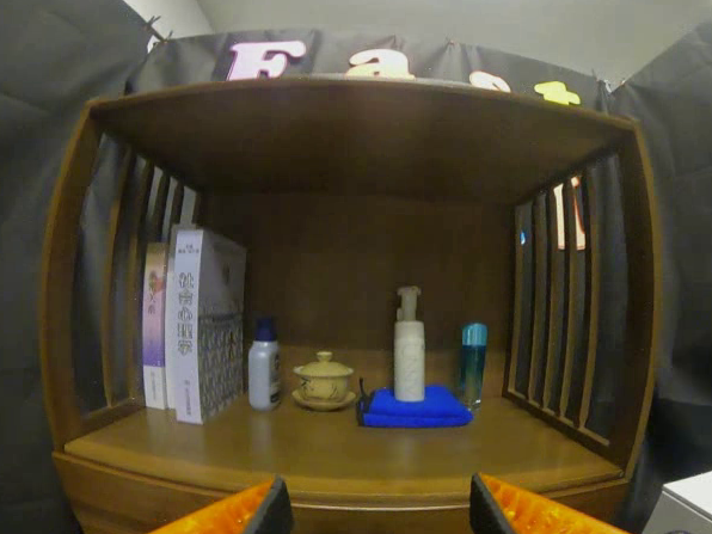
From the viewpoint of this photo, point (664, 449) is 27 in away.
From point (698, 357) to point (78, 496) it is 48 in.
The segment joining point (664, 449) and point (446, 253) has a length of 34 in.
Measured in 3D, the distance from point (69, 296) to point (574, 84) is 67 in.
